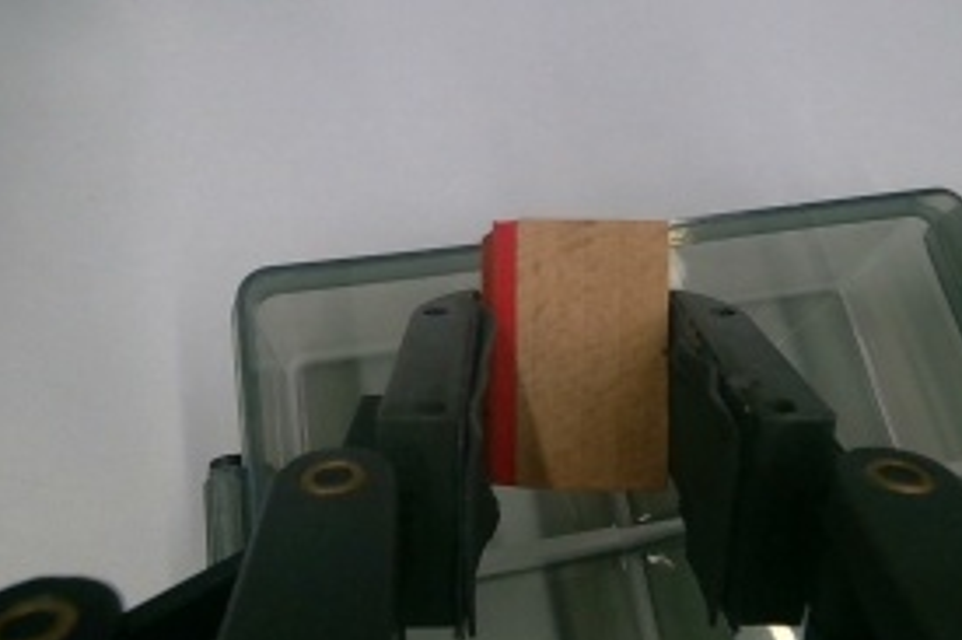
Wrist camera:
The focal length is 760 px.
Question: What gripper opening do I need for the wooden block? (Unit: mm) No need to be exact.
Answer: Somewhere near 19 mm.

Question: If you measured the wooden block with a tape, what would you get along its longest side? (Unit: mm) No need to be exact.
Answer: About 30 mm, I think.

